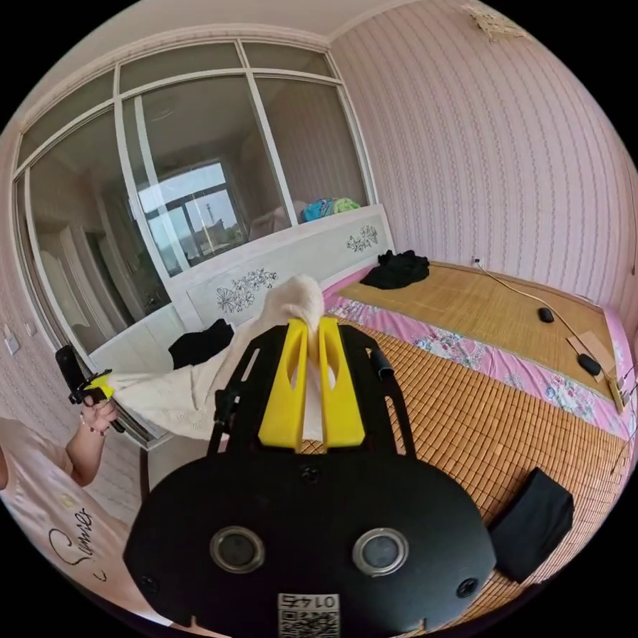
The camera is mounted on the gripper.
> Based on this photo, what's the distance between the surface at [333, 426] and the surface at [463, 319]? Reply in plain English.
I get 105.9 centimetres.
> Based on this photo, what's the distance between the surface at [388, 241] and the surface at [171, 323]? Reply in plain English.
I get 184.0 centimetres.
> Based on this photo, what's the distance between the surface at [204, 265] and the surface at [472, 282]? Reply in plain English.
I get 165.9 centimetres.
> depth from camera for the surface at [333, 426]
Reply in plain English.
It's roughly 6.3 centimetres from the lens.
> Is the surface at [388, 241] nearer than 400 centimetres to the camera or not? (Y/N)
Y
> How far into the scene is the surface at [472, 282], counting from the camera? Reply in plain English.
I'd estimate 108.4 centimetres.
> Camera-to-surface at [204, 265] range? Reply in plain English.
98.8 centimetres or so.
> What's the distance to the surface at [421, 226] from the camera position? Reply in plain English.
144.1 centimetres, roughly.
